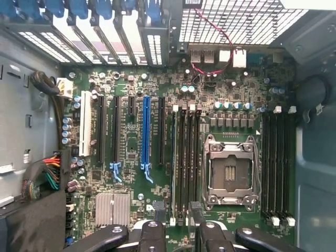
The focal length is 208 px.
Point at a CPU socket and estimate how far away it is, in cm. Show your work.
Location: (231, 174)
Opposite edges: (229, 142), (229, 204)
Apparent span = 204 - 142 = 62 px
Real span ≈ 8.4 cm
Distance from the camera = focal length * real span / apparent span = 208 * 8.4 / 62 = 28.2 cm
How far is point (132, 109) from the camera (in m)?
0.277
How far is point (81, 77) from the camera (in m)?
0.288
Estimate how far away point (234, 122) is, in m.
0.281
